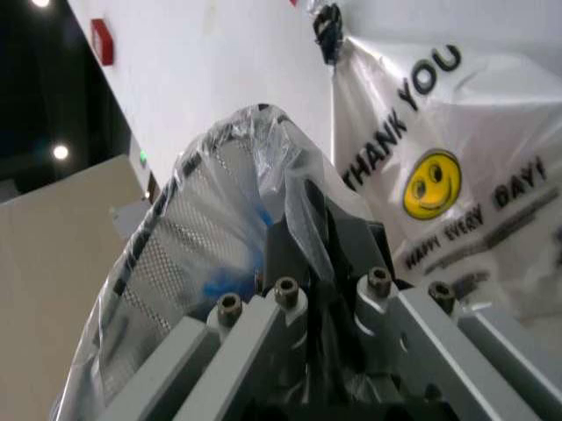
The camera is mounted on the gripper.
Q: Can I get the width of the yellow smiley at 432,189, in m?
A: 0.067m
